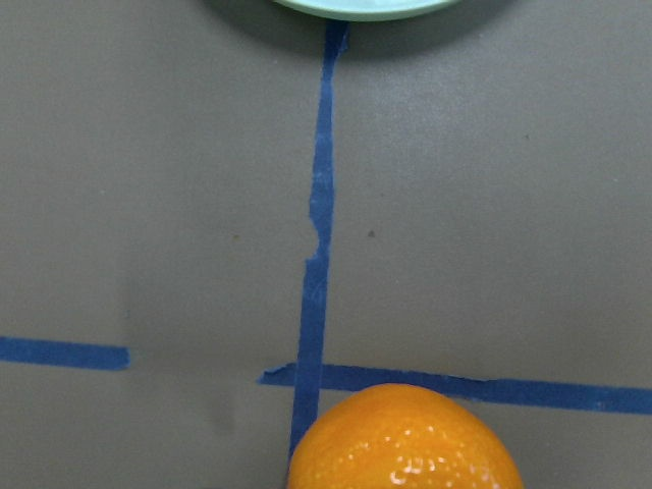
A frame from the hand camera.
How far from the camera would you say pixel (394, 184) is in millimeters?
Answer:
191 millimetres.
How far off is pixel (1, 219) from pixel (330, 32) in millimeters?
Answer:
157 millimetres.
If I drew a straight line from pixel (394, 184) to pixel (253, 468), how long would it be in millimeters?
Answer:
124 millimetres.
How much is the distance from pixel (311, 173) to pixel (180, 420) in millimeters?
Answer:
111 millimetres.
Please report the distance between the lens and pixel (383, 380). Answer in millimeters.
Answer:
183 millimetres.
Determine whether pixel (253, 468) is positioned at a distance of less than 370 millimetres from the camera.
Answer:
Yes.
